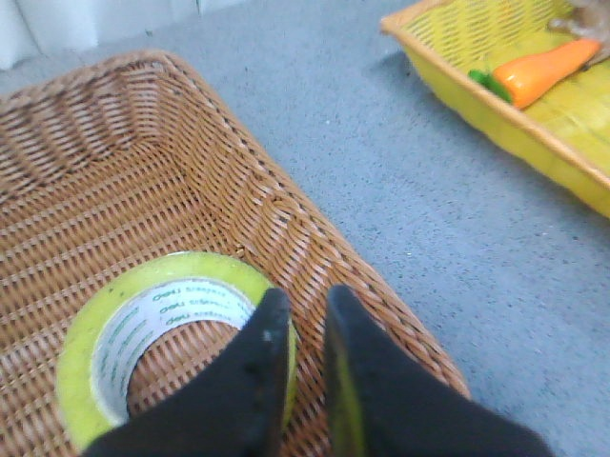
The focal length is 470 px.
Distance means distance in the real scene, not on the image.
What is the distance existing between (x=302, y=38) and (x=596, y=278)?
345 millimetres

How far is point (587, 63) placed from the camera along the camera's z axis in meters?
0.441

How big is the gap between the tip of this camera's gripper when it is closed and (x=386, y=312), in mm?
128

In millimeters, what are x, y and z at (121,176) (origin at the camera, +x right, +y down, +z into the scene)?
(-137, -24, 351)

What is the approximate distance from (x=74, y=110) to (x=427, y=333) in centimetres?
28.3

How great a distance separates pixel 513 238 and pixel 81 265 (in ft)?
0.975

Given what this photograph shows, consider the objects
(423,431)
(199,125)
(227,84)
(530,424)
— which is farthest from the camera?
(227,84)

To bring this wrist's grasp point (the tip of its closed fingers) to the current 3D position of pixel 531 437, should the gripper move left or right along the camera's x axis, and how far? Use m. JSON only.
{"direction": "right", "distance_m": 0.026}

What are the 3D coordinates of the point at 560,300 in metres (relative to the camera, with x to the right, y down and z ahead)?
(0.168, 0.060, 0.313)

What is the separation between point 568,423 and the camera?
0.877ft

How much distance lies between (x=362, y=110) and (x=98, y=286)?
0.260 m

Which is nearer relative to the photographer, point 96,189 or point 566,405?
point 566,405

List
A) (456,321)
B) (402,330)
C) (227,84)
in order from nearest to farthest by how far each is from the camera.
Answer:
(402,330), (456,321), (227,84)

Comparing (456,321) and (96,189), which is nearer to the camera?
(456,321)

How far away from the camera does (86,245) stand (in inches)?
12.41

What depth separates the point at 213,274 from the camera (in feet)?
0.811

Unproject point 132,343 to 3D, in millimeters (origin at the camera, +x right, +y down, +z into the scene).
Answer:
(-93, 72, 254)

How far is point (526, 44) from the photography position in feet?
1.547

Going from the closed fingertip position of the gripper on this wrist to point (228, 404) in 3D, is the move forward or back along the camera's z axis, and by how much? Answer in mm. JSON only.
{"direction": "back", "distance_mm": 54}

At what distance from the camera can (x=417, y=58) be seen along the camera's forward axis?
378mm

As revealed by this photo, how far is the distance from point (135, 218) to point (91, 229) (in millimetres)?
30

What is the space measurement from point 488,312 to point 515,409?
0.194ft

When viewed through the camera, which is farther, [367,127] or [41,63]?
[41,63]

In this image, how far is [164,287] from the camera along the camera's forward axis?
24.6cm

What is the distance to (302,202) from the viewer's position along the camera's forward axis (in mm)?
274

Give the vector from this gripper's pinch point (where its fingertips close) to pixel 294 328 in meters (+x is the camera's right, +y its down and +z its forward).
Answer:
(-0.007, 0.040, 0.171)

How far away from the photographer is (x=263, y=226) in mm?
295
